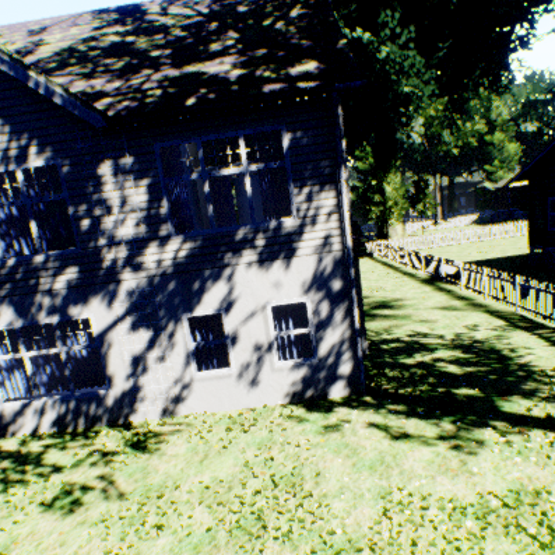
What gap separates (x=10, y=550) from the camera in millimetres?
6562

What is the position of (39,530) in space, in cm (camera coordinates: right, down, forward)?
(-391, 417, 696)

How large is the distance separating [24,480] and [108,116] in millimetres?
7640

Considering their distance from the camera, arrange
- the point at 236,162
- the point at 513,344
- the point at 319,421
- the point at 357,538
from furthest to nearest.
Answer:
the point at 236,162, the point at 513,344, the point at 319,421, the point at 357,538

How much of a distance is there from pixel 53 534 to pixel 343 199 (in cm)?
833

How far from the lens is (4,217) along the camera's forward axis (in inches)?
418

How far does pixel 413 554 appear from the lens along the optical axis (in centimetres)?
542

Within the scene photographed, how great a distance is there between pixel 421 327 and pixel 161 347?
9392mm

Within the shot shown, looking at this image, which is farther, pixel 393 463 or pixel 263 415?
pixel 263 415

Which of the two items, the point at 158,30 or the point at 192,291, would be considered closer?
the point at 192,291

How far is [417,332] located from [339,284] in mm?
6210

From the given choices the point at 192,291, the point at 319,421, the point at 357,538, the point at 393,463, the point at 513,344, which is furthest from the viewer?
the point at 513,344

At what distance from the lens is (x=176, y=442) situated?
9.45 metres

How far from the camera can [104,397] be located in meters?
10.8

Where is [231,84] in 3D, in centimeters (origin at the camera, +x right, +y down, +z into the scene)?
(-100, -410, 1007)

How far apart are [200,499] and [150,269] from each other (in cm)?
530

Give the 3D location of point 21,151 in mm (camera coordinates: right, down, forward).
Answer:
(-5627, -2716, 10099)

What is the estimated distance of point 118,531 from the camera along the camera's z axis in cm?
667

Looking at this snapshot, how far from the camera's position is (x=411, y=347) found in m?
13.7

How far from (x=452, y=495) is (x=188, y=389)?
6.46 meters

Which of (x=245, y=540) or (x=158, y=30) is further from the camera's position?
(x=158, y=30)

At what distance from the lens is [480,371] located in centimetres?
1114

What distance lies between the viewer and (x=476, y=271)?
63.2 feet
